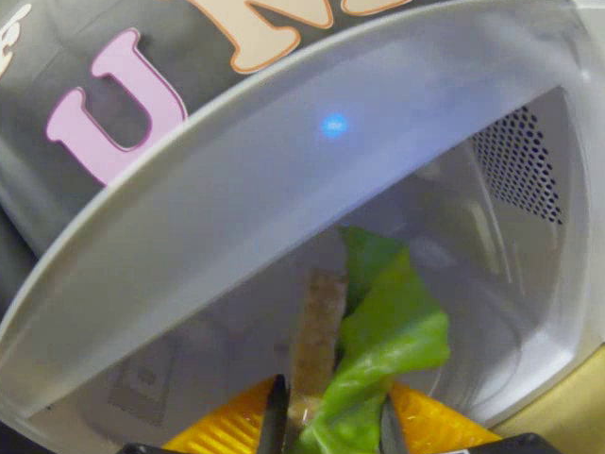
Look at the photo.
Operator: In terms of distance from the camera, does the point at x=333, y=408 exceed the point at x=451, y=431? Yes or no?
Robot: yes
Operator: Could you estimate how far the point at x=270, y=408 is from the camera (centimetres)?
Robot: 9.8 cm
Operator: What's the length of the vector from the point at x=270, y=408 to the point at x=414, y=344 (centimetres)?
Robot: 6.3 cm
Operator: camera to the point at x=310, y=365 distance pls
Report lengths in centimetres.
Robot: 10.3 cm
Operator: what's the gap in depth from the point at x=318, y=388 to the point at x=178, y=42
Report lengths in centimetres.
Robot: 25.9 cm
